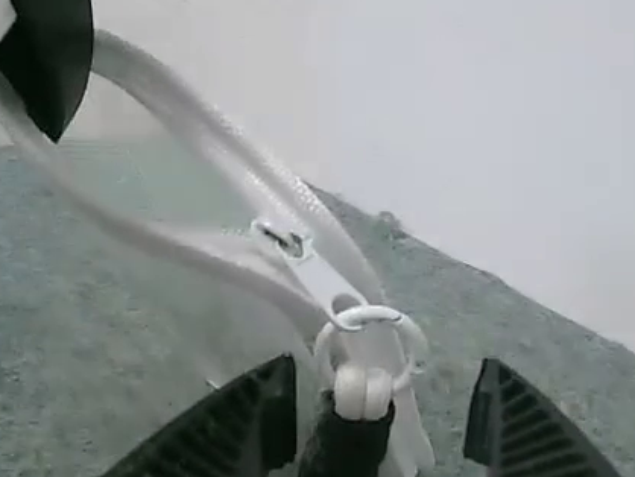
I'd like to know which is nearer the camera: the spot at pixel (321, 137) or the spot at pixel (628, 140). Use a full sentence.
=> Of the spot at pixel (321, 137) and the spot at pixel (628, 140), nearest the camera position is the spot at pixel (628, 140).
I'd like to know which is nearer the camera: the spot at pixel (398, 243) or the pale wall @ (587, 67). Use a full sentence.
=> Of the spot at pixel (398, 243) and the pale wall @ (587, 67), nearest the camera position is the pale wall @ (587, 67).
I'd like to know which is nearer the camera: the spot at pixel (145, 391) or the spot at pixel (363, 426). Use a full sentence.
=> Of the spot at pixel (145, 391) and the spot at pixel (363, 426), nearest the camera position is the spot at pixel (363, 426).
I'd like to know which is nearer the camera: the spot at pixel (117, 61) or the spot at pixel (448, 316). Use a full sentence.
=> Of the spot at pixel (117, 61) and the spot at pixel (448, 316), nearest the camera position is the spot at pixel (117, 61).
How much distance lies between the pale wall @ (587, 67) and the spot at pixel (117, 61), point to point? No need to be exact. Use a full sentence.
=> The pale wall @ (587, 67) and the spot at pixel (117, 61) are 34 centimetres apart.
